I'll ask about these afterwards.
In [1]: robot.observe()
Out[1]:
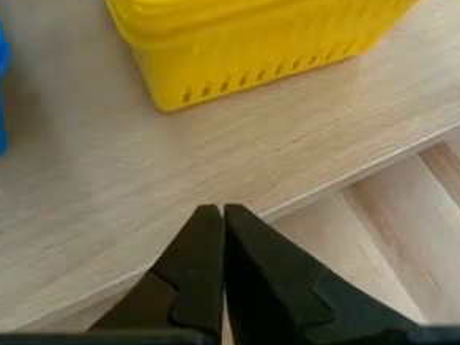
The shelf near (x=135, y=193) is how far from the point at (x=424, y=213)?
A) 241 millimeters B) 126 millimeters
B
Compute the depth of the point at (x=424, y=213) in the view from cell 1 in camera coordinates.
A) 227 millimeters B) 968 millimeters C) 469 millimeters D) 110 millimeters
A
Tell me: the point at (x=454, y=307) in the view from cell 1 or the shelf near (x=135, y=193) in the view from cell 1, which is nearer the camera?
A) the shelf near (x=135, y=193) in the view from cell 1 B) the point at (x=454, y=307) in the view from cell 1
A
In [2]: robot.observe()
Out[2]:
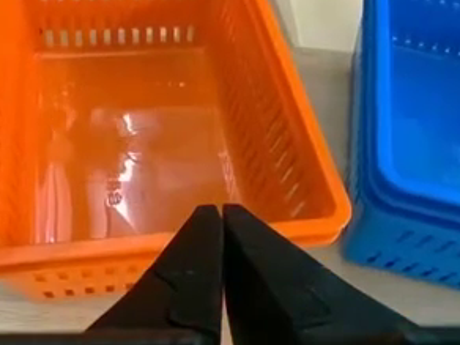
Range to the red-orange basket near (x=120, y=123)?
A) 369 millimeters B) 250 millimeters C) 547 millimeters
B
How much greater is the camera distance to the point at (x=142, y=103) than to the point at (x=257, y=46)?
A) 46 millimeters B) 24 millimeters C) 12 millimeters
A
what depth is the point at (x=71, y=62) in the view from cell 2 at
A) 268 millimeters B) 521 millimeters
A
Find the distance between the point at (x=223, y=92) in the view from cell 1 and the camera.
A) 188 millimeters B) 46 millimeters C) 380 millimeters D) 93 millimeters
A
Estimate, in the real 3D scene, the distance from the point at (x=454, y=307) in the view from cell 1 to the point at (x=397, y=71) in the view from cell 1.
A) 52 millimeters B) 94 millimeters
B
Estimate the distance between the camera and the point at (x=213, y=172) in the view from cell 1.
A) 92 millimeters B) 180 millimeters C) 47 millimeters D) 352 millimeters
B
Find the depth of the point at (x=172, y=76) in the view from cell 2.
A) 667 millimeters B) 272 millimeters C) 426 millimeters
B
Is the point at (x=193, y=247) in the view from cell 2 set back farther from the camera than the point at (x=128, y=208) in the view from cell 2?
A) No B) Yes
A
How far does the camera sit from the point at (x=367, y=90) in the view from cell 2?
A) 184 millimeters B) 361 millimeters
A
